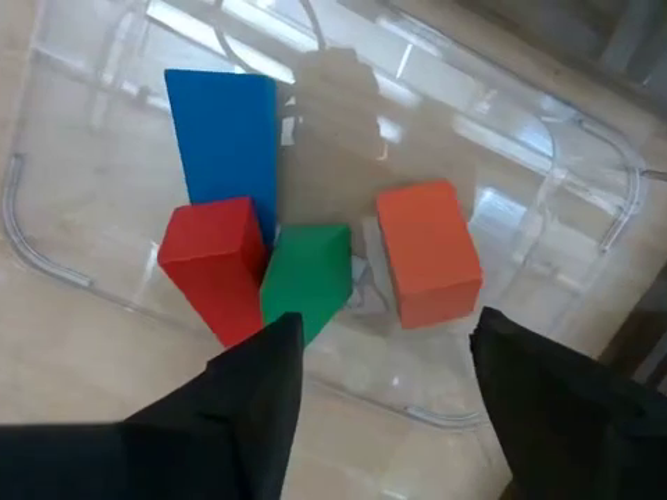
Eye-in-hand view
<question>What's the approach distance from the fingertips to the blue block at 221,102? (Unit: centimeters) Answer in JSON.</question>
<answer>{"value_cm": 5.3}</answer>
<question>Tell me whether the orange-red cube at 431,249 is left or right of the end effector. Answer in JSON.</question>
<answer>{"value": "right"}</answer>
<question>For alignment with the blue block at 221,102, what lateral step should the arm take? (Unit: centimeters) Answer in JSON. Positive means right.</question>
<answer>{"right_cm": -5.0}</answer>
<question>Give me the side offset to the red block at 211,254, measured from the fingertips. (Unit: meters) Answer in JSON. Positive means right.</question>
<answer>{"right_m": -0.052}</answer>
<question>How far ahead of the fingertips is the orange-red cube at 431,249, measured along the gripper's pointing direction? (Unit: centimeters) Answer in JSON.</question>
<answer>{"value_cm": 4.7}</answer>
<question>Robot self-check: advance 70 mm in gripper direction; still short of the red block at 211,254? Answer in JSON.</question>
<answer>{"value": false}</answer>
